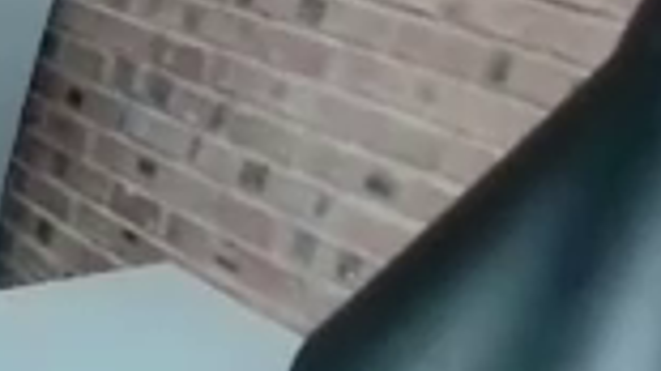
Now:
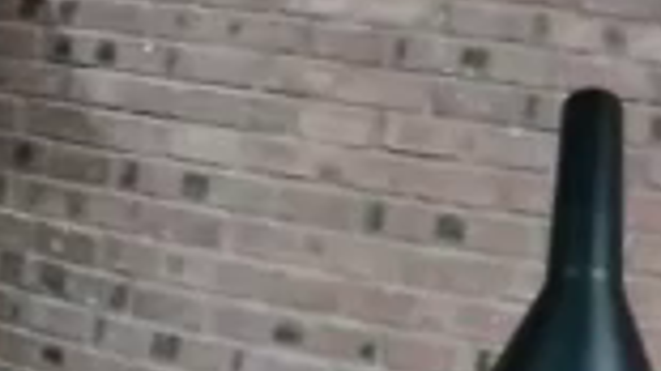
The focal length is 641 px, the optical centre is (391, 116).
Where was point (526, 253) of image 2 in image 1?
out of view
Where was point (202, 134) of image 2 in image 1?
out of view
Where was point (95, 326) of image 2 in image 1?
[191, 144]
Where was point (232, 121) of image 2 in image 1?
out of view
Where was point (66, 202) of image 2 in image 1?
[183, 14]
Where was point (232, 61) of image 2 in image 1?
out of view
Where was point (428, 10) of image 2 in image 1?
out of view
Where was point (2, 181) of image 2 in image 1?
out of view
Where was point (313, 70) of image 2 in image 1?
out of view
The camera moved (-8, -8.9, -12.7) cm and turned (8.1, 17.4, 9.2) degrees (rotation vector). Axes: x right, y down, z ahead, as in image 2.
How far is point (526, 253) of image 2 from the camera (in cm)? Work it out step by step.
Same point in image 1: out of view, so can't triangulate
Estimated depth ~ 84.1 cm
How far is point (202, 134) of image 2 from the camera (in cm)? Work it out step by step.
Same point in image 1: out of view, so can't triangulate
Estimated depth ~ 89.8 cm
